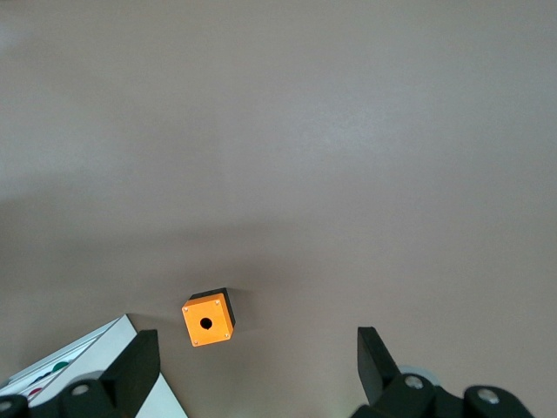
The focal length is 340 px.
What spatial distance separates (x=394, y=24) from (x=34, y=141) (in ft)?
2.29

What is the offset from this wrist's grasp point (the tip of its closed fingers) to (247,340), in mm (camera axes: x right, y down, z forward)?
(-55, 202, 509)

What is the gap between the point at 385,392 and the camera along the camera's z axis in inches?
4.05

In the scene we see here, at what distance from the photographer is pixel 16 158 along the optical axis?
0.64 metres

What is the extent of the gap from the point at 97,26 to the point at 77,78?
0.330ft

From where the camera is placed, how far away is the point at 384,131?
1.997 feet

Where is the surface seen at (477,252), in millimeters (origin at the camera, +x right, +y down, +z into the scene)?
(371, 80, 631)

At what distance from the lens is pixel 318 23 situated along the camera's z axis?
58.8cm

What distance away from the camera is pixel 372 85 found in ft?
1.97

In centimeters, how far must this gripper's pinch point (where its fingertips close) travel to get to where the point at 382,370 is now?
6.8

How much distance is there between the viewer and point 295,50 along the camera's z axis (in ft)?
1.96

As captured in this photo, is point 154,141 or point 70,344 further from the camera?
point 70,344

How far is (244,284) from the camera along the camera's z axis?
65.8cm

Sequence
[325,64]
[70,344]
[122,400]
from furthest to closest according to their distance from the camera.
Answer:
[70,344], [325,64], [122,400]

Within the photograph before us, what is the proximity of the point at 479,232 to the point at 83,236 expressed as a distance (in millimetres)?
760

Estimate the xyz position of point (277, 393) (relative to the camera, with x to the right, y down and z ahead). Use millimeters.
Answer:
(-7, 374, 686)

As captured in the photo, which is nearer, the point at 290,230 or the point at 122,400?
the point at 122,400

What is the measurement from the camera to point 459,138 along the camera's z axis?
0.60 m

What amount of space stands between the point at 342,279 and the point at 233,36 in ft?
1.61

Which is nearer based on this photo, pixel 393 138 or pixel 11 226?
pixel 393 138

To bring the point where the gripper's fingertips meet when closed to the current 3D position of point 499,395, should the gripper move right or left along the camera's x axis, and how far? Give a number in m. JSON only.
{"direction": "right", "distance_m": 0.072}

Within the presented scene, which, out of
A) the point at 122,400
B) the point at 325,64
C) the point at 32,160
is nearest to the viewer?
the point at 122,400

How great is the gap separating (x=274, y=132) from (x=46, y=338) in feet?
2.05

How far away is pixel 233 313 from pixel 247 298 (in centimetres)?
4.4

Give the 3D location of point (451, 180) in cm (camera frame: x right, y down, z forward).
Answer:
(31.3, -5.5, 61.5)

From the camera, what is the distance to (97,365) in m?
0.53

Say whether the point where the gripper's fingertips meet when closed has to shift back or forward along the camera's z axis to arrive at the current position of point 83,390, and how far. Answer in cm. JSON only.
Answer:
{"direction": "back", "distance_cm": 6.1}
